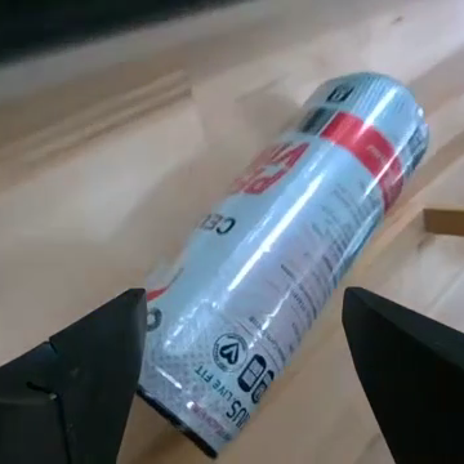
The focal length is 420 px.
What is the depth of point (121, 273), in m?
0.154
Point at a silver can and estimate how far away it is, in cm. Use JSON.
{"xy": [293, 245], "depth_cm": 13.2}
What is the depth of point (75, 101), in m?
0.137
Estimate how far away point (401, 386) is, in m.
0.080
